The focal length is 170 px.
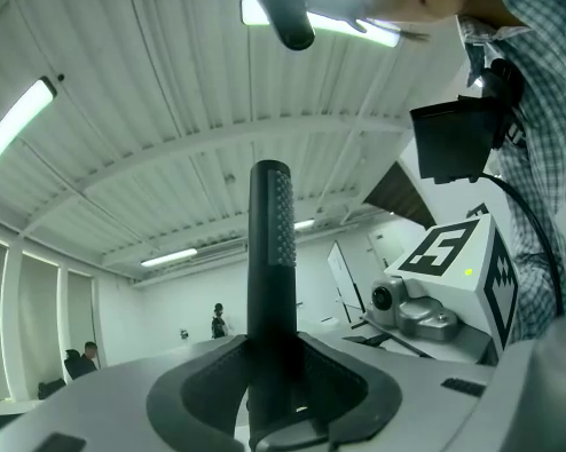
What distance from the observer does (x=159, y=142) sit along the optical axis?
4.728 ft

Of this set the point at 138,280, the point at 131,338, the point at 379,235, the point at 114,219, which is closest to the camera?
the point at 114,219

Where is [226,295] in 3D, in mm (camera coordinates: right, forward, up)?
(-1351, 3792, -1669)

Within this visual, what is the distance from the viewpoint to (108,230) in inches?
79.72

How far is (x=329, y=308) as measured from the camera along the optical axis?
397.5 cm

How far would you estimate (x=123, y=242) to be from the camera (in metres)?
2.429

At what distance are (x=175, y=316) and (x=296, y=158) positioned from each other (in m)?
4.296

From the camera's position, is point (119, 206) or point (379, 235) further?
point (379, 235)

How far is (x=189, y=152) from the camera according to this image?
149.7 centimetres

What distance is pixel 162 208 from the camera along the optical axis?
2.242 metres

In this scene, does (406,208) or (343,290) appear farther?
(406,208)

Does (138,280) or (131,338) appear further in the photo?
(138,280)

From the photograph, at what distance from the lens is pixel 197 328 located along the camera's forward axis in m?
3.348

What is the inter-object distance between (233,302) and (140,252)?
2.327m

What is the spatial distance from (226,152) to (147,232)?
208.6cm

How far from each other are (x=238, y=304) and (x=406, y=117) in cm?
476.7

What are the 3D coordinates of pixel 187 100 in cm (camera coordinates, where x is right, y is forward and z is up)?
(-79.1, 122.1, 112.1)

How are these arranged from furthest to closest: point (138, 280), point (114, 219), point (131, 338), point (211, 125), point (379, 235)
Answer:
point (379, 235), point (138, 280), point (131, 338), point (114, 219), point (211, 125)

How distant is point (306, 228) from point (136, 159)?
3861 millimetres

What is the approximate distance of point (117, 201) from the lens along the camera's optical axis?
173.1 cm

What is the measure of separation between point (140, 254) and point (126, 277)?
1502 mm

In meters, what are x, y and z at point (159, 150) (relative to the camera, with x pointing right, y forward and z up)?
(-1.175, 1.410, 0.776)

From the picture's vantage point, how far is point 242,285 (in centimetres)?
395.1
